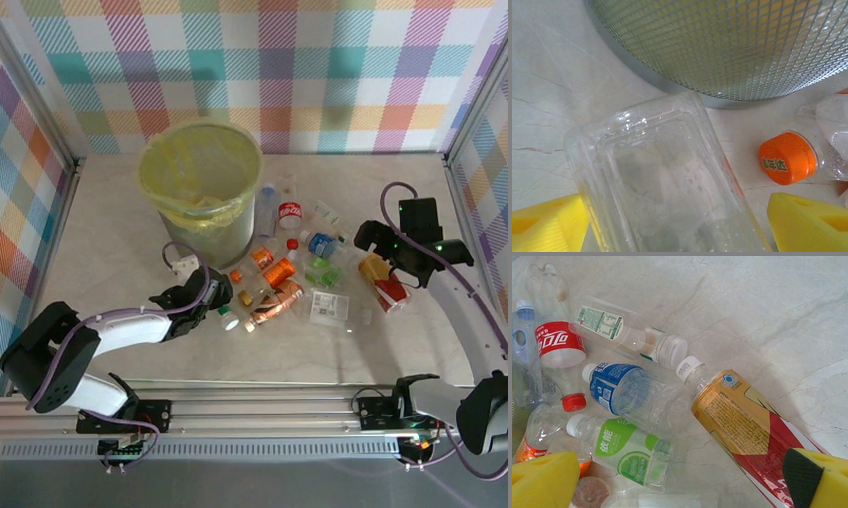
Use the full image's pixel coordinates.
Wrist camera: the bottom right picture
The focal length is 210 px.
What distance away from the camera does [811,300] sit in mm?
237

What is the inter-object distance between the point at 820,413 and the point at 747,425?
100mm

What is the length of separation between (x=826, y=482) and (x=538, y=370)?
36.7 cm

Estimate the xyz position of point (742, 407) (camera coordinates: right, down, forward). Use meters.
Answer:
(0.059, 0.022, 0.187)

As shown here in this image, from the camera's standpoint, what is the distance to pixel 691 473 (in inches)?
10.17

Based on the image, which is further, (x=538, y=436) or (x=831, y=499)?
(x=538, y=436)

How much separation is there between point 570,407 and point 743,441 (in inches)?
9.06

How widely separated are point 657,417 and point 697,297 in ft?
0.583

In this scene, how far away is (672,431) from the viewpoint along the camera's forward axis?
0.234 metres

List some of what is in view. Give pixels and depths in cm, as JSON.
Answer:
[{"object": "gold-and-red bottle", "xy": [743, 424], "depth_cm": 18.4}]

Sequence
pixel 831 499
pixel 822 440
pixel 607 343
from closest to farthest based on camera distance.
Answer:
pixel 831 499 → pixel 822 440 → pixel 607 343

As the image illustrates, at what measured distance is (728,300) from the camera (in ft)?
0.884

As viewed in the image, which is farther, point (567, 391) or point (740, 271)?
point (567, 391)

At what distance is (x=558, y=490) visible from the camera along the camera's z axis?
0.260ft

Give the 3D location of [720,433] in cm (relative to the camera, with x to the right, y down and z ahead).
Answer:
(4.1, 4.9, 19.6)

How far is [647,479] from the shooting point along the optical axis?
0.718 feet

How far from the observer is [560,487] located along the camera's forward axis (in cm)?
8.0

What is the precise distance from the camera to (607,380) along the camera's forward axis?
0.793 ft
